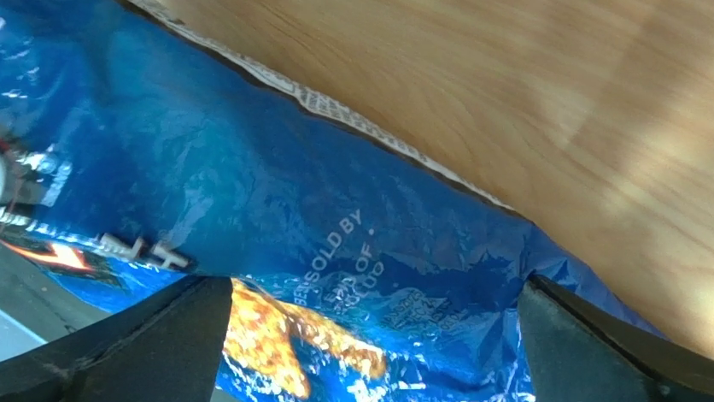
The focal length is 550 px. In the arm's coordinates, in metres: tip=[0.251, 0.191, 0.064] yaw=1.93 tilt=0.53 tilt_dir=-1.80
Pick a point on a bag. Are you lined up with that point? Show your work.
Bag: at (55, 125)
Going straight down, the gripper lands at: (369, 284)
Offset right in the picture ≈ -0.037 m
Offset up in the picture ≈ 0.059 m
Picture right, in the arm's axes = (cos(yaw), sin(yaw)) = (cos(1.93), sin(1.93)) = (-0.352, 0.936)
Picture up, in the arm's axes = (-sin(yaw), cos(yaw)) = (-0.936, -0.352)
Move = offset right × picture right + offset up × picture up = -0.037 × (-0.352, 0.936) + 0.059 × (-0.936, -0.352) = (-0.042, -0.055) m
Goal = tip + move = (0.251, 0.191) + (-0.042, -0.055) = (0.209, 0.136) m
Distance to move = √((-0.042)² + (-0.055)²) = 0.069 m
Lined up (within 0.02 m)? 0.069 ≥ 0.02, so no
